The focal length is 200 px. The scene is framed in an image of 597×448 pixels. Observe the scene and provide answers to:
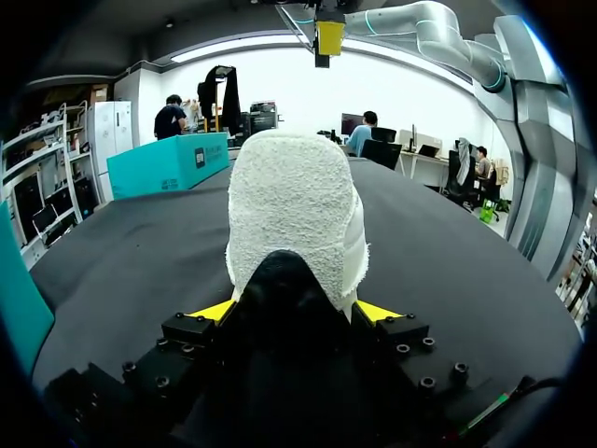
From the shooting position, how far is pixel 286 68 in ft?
7.731

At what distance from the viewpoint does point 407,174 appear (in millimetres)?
2870

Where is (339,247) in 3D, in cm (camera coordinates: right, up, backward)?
(1.9, -0.8, -8.6)

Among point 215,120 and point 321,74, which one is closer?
point 215,120

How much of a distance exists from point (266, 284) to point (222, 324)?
0.027 meters

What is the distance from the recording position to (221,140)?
0.631 metres

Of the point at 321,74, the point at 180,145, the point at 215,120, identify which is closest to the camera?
the point at 180,145

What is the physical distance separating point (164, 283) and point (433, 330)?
0.749ft

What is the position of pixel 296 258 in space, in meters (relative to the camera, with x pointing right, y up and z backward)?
(0.000, -0.012, -0.082)

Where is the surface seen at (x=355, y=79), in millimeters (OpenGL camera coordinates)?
(961, 2425, -2426)

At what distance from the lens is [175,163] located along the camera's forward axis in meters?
0.379

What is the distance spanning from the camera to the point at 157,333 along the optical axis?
10.0cm

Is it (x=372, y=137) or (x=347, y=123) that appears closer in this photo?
(x=372, y=137)

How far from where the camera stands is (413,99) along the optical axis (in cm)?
247.9

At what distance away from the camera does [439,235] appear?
231 millimetres

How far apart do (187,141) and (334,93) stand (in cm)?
300.8

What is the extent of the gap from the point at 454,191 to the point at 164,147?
9.800ft

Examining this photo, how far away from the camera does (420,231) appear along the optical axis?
240 mm

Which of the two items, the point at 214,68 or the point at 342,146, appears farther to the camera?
the point at 342,146

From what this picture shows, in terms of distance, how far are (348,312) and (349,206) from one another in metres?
0.056

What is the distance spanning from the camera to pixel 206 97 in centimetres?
181.1

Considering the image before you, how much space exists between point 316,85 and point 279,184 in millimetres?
3304

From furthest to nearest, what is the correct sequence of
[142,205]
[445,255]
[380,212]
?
[142,205] → [380,212] → [445,255]
